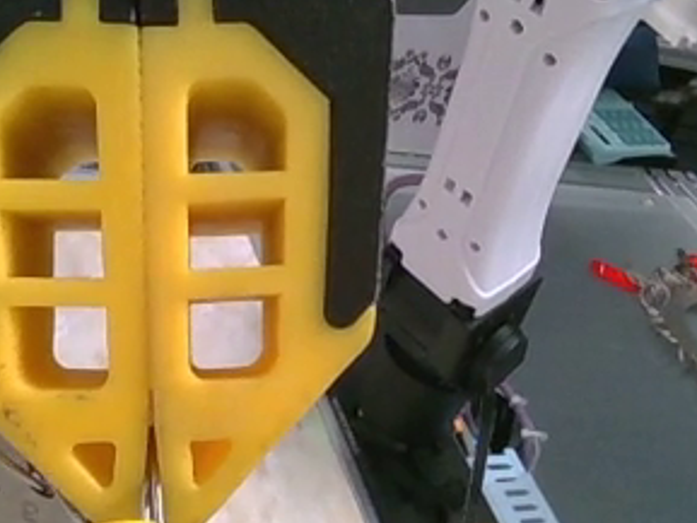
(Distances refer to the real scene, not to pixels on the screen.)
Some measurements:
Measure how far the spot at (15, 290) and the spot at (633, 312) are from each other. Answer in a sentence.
The distance of the spot at (15, 290) from the spot at (633, 312) is about 30.2 in.
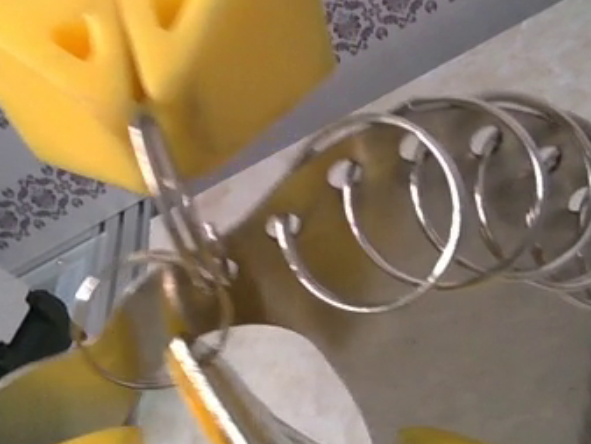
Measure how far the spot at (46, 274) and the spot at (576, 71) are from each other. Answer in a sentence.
The distance of the spot at (46, 274) from the spot at (576, 71) is about 24.8 in.
